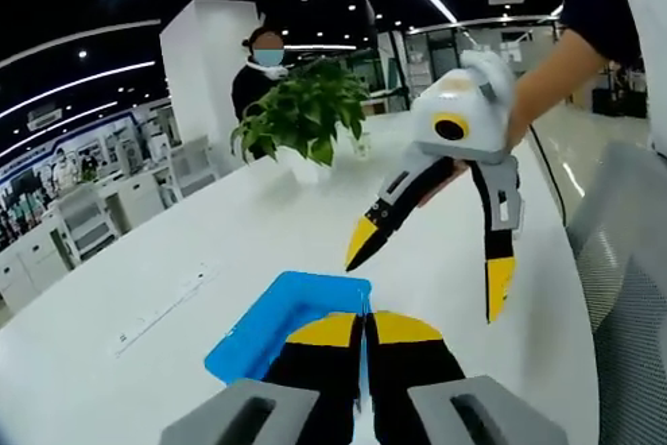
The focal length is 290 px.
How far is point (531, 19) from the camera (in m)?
4.381
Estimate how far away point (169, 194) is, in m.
2.315
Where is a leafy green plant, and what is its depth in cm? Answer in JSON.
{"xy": [297, 116], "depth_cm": 69.0}
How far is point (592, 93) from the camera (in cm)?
371.2
